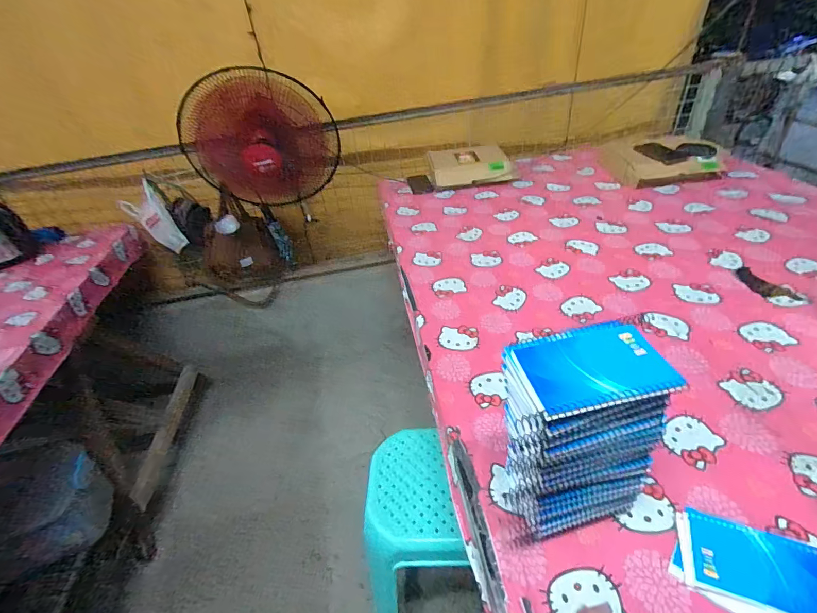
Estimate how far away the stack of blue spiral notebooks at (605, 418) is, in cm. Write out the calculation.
Endpoints: (596, 323), (596, 521)
Real size ~ 22.9 cm
Apparent size = 521 - 323 = 198 px
Focal length ~ 390 px
Depth = focal length * real size / apparent size = 390 * 22.9 / 198 = 45.1 cm
